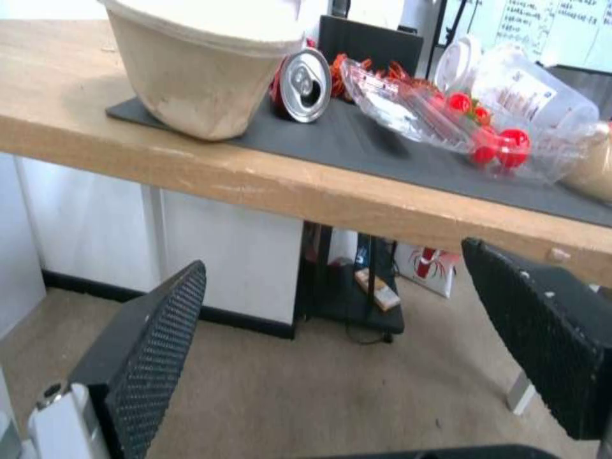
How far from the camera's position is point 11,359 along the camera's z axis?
87.4 centimetres

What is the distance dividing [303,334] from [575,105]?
0.919 meters

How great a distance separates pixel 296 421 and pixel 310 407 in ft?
0.184

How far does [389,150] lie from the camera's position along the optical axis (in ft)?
0.914

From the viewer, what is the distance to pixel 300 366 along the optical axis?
1010mm

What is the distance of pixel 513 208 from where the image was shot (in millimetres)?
226

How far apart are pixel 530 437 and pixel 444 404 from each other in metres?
0.263

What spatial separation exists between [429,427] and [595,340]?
100.1cm

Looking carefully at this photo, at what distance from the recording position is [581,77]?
2495 mm

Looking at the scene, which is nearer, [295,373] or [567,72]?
[295,373]

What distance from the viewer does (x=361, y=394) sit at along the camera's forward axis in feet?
3.188

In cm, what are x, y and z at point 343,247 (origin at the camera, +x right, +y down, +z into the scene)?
(13.6, 3.2, 117.9)

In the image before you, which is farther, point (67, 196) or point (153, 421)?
point (67, 196)

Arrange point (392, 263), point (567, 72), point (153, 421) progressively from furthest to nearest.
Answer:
point (567, 72), point (392, 263), point (153, 421)

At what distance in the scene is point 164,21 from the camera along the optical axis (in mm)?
160

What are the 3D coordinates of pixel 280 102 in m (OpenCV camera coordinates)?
(-0.026, -0.097, 0.300)

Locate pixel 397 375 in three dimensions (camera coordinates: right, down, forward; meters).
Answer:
(0.304, 0.353, 1.048)

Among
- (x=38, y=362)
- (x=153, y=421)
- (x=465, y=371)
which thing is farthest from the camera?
(x=465, y=371)

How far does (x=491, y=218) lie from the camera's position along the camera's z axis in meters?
0.206

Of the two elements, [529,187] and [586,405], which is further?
[529,187]

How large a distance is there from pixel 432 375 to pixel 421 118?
933 millimetres

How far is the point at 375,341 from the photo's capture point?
1.143m

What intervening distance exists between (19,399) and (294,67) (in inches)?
39.50
